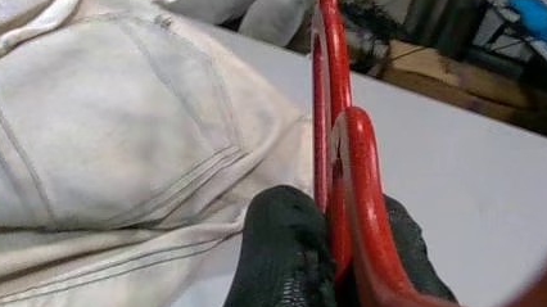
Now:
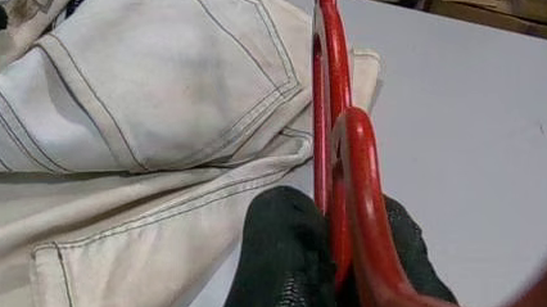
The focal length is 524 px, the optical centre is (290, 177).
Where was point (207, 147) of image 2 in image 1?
[136, 208]
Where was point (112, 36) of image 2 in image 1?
[44, 82]
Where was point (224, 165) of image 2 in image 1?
[154, 228]
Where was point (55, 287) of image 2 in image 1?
out of view
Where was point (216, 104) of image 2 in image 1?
[150, 163]
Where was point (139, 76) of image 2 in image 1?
[68, 127]
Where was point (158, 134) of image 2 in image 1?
[82, 191]
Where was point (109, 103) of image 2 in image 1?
[31, 154]
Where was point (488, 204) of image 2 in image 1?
hidden
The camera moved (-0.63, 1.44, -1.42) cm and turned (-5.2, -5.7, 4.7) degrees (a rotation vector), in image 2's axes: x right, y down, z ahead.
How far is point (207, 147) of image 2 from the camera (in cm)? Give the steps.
Same point in image 1: (136, 208)
Lens distortion: small
Corrected for the turn = (136, 208) rotated by (5.2, 5.7, -4.7) degrees = (192, 170)
Parallax in y = 170 − 147 = 23 px
Pixels from centre = 170 − 177 = -7 px
Depth = (focal length × move down − pixels from centre × move ahead) / parallax = (524 × 1.44 − (-7) × (-1.42)) / 23 = (754.56 − 9.94) / 23 = 744.62 / 23 = 32.4 cm
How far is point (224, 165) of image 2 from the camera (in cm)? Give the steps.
Same point in image 1: (154, 228)
Lens distortion: small
Corrected for the turn = (154, 228) rotated by (5.2, 5.7, -4.7) degrees = (212, 188)
Parallax in y = 188 − 165 = 23 px
Pixels from centre = 188 − 177 = 11 px
Depth = (focal length × move down − pixels from centre × move ahead) / parallax = (524 × 1.44 − 11 × (-1.42)) / 23 = (754.56 − (-15.62)) / 23 = 770.18 / 23 = 33.5 cm
